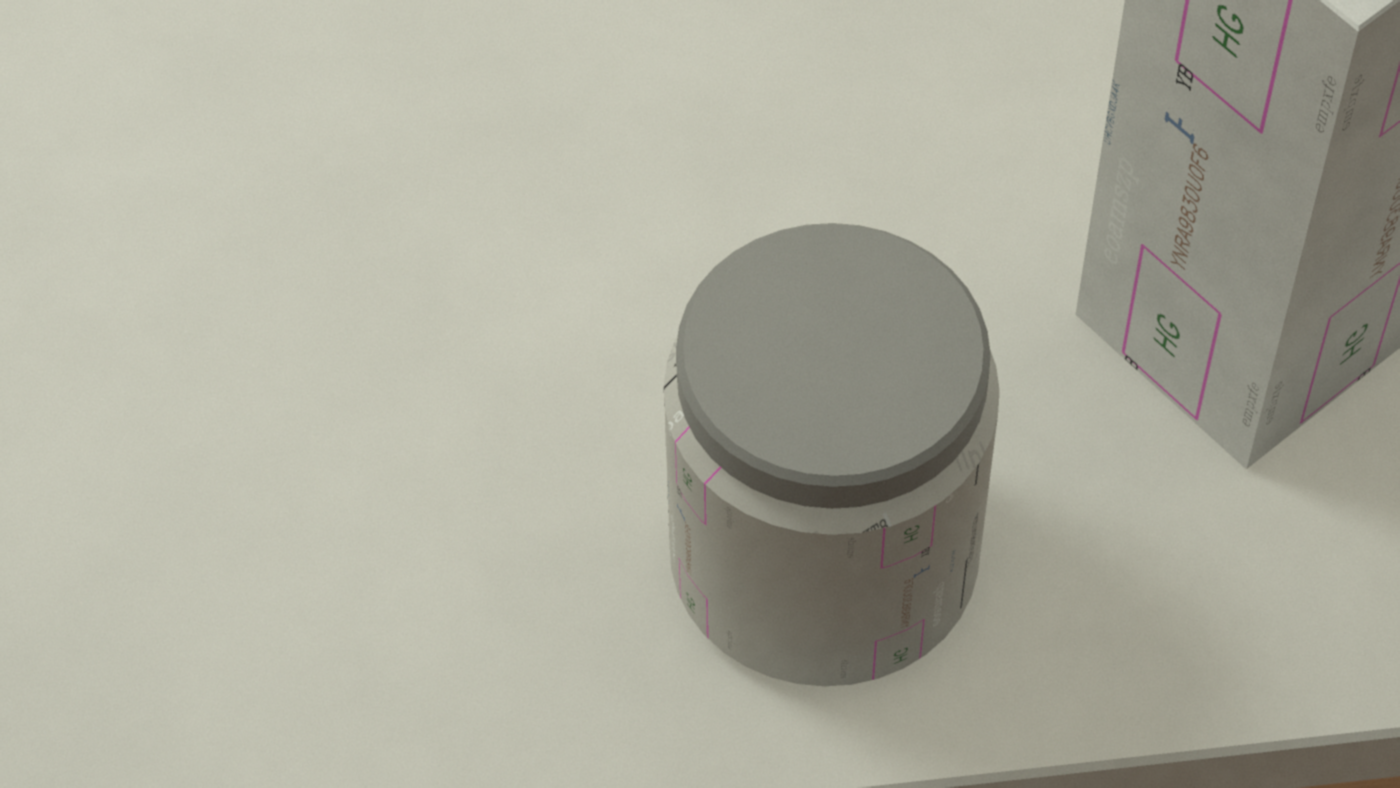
distance the jar at (829, 453) to the point at (605, 528) (m) = 0.13
distance from camera to the jar at (829, 453) (m) = 0.81
the point at (1292, 61) distance to camera (m) = 0.80
estimated depth of the point at (1123, 538) (m) = 0.92
distance the point at (1123, 538) to the point at (89, 36) (m) = 0.37
the point at (783, 181) camera depth (m) = 0.99
